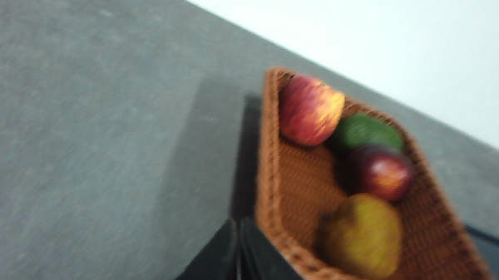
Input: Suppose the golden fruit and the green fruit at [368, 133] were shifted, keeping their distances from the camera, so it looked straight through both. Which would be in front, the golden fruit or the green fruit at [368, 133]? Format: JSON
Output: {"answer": "the golden fruit"}
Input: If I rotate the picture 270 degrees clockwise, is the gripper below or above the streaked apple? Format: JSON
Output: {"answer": "below"}
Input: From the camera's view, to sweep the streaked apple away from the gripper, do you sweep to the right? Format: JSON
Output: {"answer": "yes"}
